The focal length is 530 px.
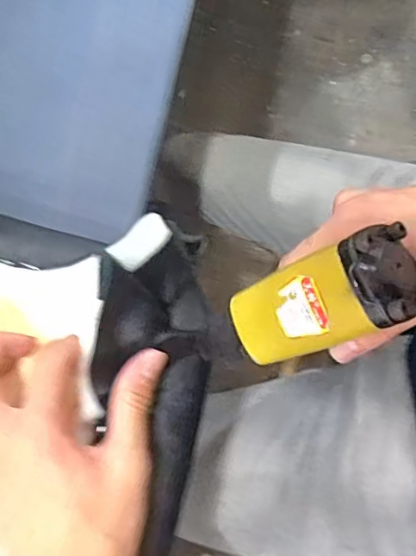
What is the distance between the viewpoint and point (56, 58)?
44.7cm

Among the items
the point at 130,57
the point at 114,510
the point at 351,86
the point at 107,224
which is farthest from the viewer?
the point at 351,86

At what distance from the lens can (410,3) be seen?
130.7 cm

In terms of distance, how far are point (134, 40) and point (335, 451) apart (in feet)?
1.30

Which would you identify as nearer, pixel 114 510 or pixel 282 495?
pixel 114 510

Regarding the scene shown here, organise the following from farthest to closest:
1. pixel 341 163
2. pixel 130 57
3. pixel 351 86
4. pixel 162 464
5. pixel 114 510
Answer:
pixel 351 86
pixel 341 163
pixel 130 57
pixel 162 464
pixel 114 510

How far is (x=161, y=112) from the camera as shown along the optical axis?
43.9 centimetres

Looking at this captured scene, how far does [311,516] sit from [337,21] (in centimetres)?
121.8

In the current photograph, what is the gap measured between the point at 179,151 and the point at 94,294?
33.9 cm

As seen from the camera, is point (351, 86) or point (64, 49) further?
point (351, 86)

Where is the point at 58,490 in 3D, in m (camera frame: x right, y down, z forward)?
(-0.076, 0.106, 0.279)

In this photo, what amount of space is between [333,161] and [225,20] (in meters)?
0.90

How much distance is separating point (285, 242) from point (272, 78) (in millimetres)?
842

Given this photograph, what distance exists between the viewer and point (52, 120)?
1.421 ft

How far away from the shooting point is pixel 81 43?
0.45 metres

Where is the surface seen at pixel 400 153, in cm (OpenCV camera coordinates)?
(47.1, -30.8, 128.1)

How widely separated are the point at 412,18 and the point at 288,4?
0.32 metres

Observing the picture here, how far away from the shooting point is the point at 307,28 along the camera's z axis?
129.1 centimetres

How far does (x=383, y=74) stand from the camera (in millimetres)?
1287

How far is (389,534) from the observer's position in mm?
448

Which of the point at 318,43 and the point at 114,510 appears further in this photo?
the point at 318,43

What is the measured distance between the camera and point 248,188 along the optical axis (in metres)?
0.59

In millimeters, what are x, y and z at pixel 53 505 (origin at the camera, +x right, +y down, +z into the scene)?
(-78, 113, 279)
